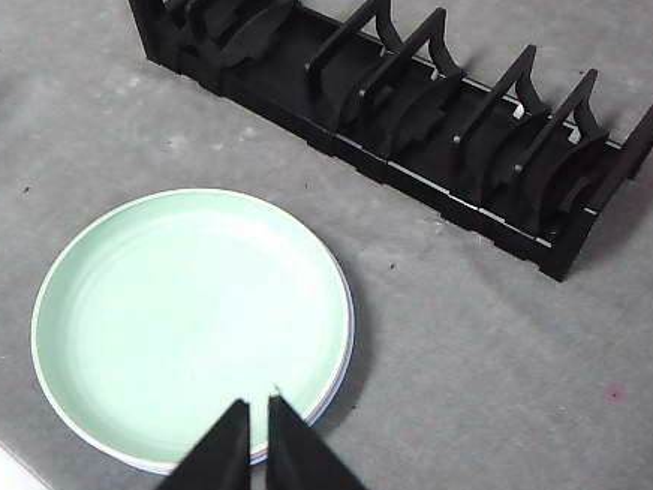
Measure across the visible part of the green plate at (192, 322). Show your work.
Real span ≈ 21.1 cm
Edge pixels: (30, 348), (353, 311)
Span in pixels = √((353 - 30)² + (348 - 311)²) = 325 px
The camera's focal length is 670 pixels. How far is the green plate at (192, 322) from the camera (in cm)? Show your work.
Distance from the camera = focal length · real span / span in pixels = 670 · 21.1 / 325 = 43.5 cm
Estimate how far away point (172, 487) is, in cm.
8.9
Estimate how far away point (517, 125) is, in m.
0.496
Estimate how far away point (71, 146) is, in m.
0.574
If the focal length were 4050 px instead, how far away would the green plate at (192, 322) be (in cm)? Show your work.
Distance from the camera = focal length · real span / span in pixels = 4050 · 21.1 / 325 = 262.9 cm
